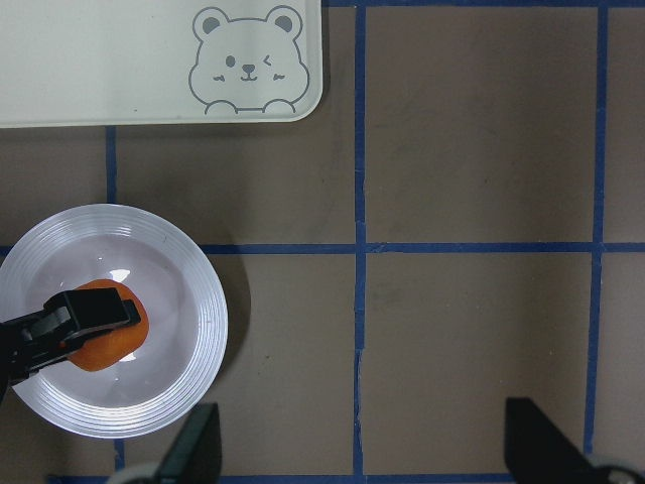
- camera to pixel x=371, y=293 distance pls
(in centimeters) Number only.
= 47.4
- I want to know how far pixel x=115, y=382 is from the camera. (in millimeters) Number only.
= 467
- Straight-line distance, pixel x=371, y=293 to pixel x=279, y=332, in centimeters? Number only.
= 10.1
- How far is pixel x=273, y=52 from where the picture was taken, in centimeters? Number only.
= 45.5
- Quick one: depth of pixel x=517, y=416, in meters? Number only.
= 0.137
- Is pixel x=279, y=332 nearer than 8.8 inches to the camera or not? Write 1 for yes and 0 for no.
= 0
